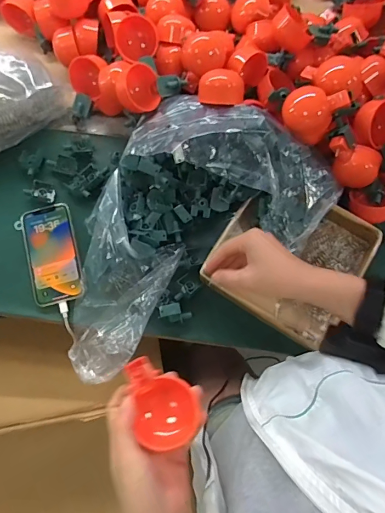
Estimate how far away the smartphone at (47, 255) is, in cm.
59.3
